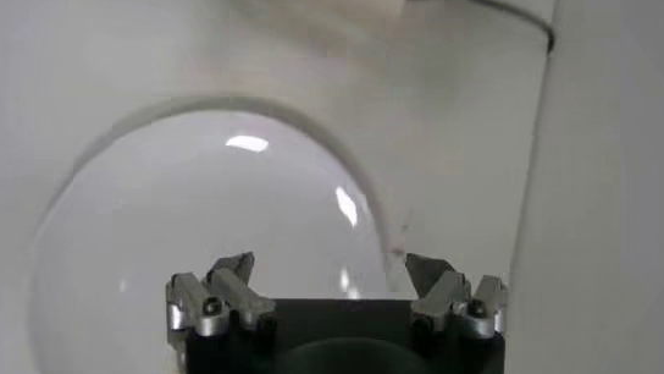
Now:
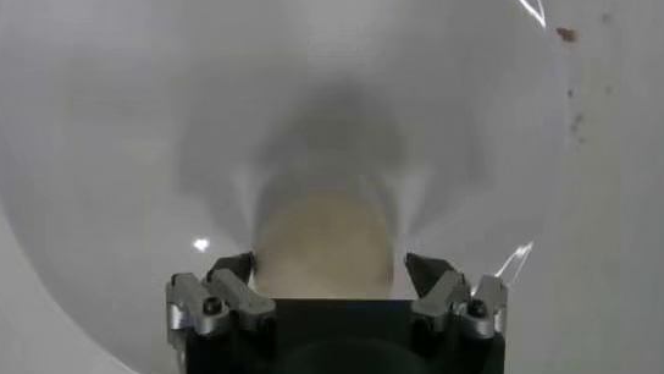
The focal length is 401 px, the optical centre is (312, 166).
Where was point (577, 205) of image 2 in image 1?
hidden
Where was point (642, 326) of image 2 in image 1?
out of view
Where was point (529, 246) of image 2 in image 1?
hidden
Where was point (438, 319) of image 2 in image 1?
on the gripper
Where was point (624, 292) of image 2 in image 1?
out of view
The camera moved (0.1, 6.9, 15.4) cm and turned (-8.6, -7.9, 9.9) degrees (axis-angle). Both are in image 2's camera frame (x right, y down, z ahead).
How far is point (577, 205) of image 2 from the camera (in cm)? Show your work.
Match in image 1: hidden, so can't triangulate
Depth ≈ 26.5 cm
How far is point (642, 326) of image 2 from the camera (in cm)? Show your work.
Match in image 1: out of view, so can't triangulate
Depth ≈ 27.5 cm
